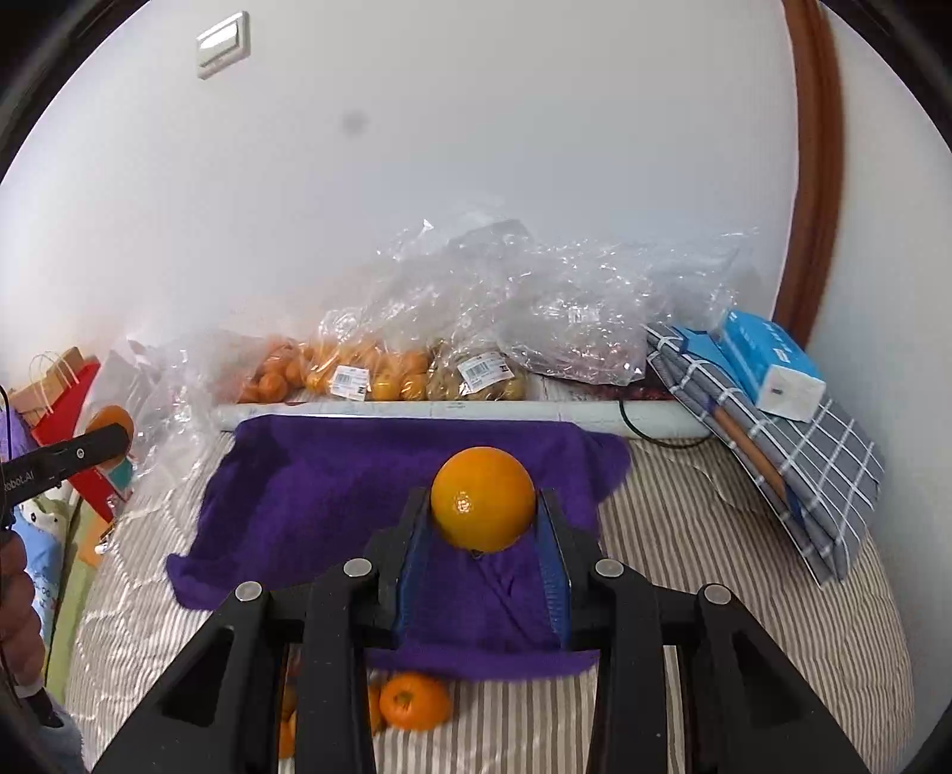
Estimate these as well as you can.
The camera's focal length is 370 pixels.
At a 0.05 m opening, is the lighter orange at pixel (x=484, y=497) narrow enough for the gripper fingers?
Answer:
Yep.
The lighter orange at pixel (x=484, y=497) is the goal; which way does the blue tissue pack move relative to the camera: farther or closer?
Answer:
Closer.
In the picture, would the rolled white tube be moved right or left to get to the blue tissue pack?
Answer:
Right.
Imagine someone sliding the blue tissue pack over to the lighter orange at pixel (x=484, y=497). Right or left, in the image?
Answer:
Left.
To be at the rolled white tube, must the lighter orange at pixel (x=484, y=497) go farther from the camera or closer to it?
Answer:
Farther.
